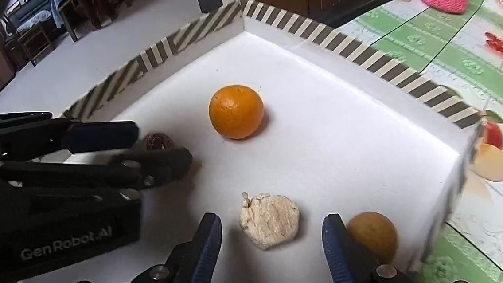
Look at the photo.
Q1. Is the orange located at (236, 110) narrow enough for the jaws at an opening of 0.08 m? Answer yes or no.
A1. yes

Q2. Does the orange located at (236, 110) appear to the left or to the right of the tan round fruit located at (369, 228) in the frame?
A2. left

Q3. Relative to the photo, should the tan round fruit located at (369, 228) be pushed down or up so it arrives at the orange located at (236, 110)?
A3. up

